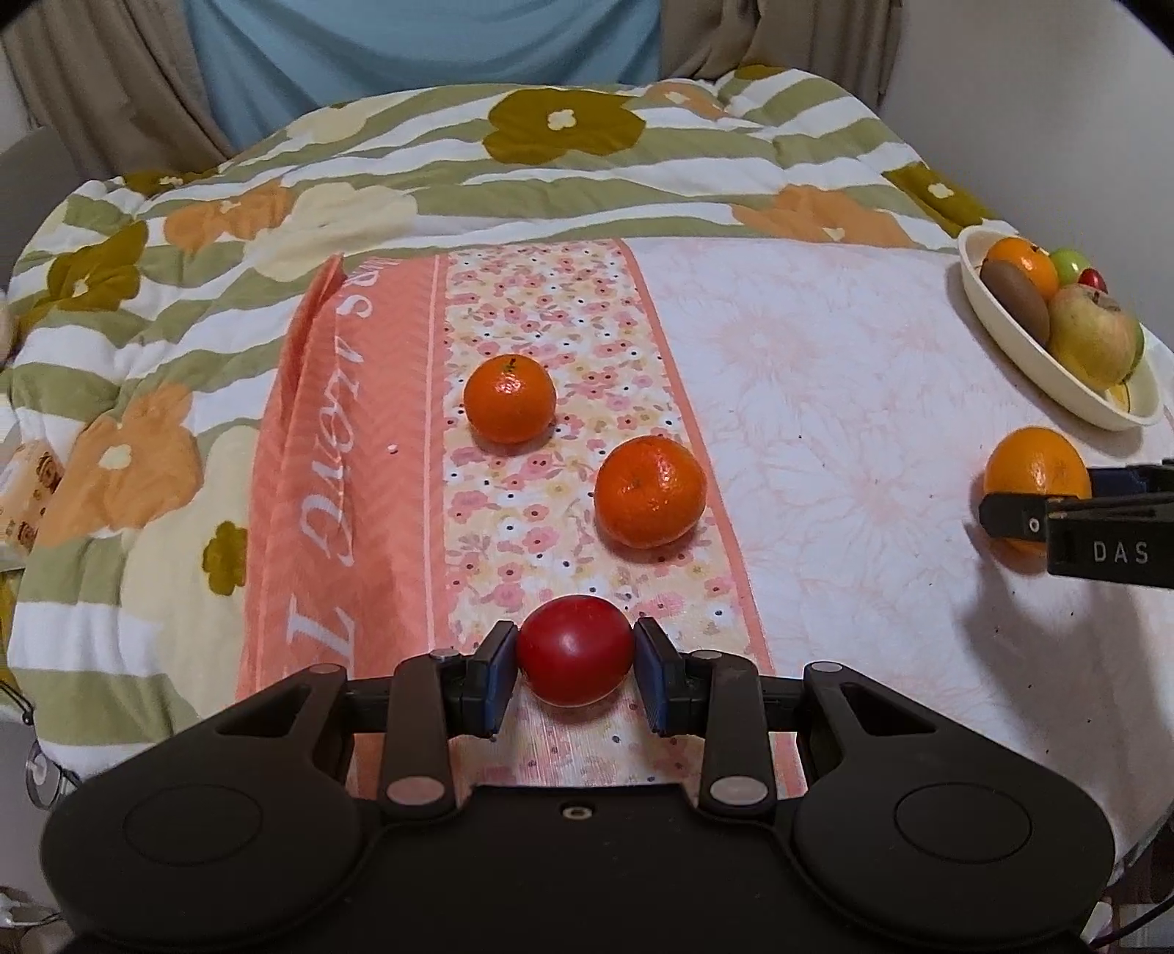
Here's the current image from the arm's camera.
Someone wants to drag the bowl located at (x=972, y=236) to the red fruit located at (x=577, y=643). Do they drag it right or left in the picture? Answer: left
Does the red fruit located at (x=577, y=643) measure narrower than 1 cm? Yes or no? Answer: no
Relative to where the red fruit located at (x=577, y=643) is in the frame, is the bowl located at (x=972, y=236) up or down? Answer: up
